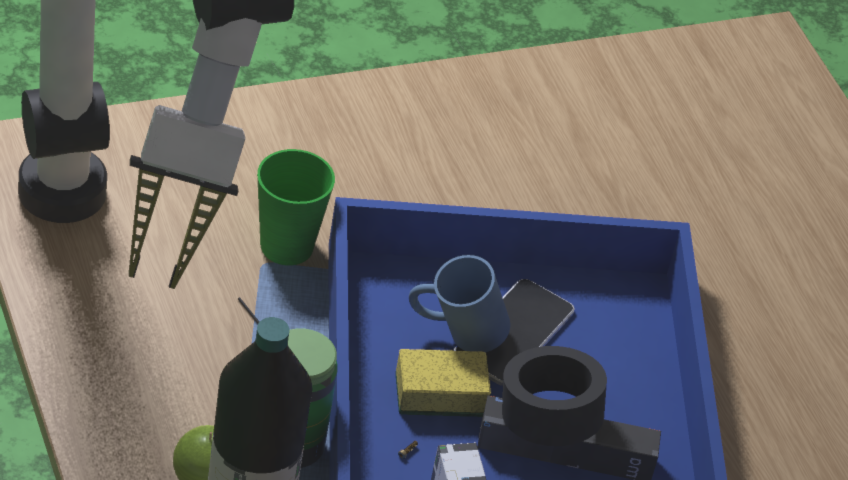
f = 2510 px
width across the roll of tape at <559, 377>:
0.1 meters
